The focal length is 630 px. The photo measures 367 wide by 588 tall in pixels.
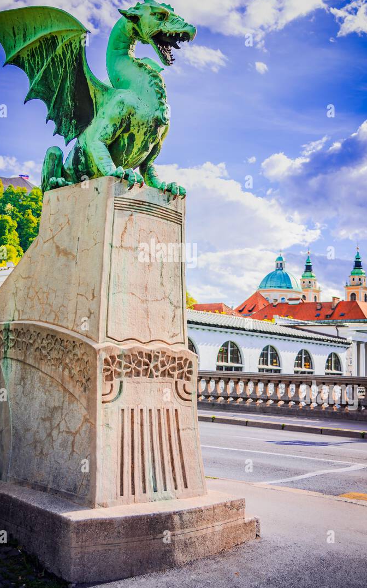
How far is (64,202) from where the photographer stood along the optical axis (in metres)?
4.97

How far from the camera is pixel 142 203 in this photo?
471 centimetres

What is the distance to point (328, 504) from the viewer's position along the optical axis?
606 centimetres

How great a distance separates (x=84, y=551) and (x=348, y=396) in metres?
14.7

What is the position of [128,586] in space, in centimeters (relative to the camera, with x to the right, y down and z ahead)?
(-31, 166, 359)

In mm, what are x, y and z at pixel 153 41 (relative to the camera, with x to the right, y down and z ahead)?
(-257, -2147, 5277)

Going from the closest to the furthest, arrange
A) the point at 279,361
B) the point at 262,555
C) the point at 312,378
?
1. the point at 262,555
2. the point at 312,378
3. the point at 279,361

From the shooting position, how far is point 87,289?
14.5 ft

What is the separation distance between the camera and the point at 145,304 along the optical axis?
4.60 metres

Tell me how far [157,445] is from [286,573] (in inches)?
46.1

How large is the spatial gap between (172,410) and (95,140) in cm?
224

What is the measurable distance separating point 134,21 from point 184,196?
1584 mm

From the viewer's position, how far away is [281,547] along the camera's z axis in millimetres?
4465

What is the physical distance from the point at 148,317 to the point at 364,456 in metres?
7.30

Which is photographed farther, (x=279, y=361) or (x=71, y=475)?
(x=279, y=361)

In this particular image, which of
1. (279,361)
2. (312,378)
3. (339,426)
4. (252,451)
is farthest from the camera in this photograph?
(279,361)

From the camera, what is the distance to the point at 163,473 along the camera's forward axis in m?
4.41

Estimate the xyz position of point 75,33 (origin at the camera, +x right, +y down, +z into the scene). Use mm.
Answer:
(-923, -2229, 5301)

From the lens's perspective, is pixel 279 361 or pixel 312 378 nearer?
pixel 312 378

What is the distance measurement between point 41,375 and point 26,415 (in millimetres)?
368

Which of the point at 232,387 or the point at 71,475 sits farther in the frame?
the point at 232,387

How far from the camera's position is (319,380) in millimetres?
17919

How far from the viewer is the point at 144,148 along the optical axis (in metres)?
5.24
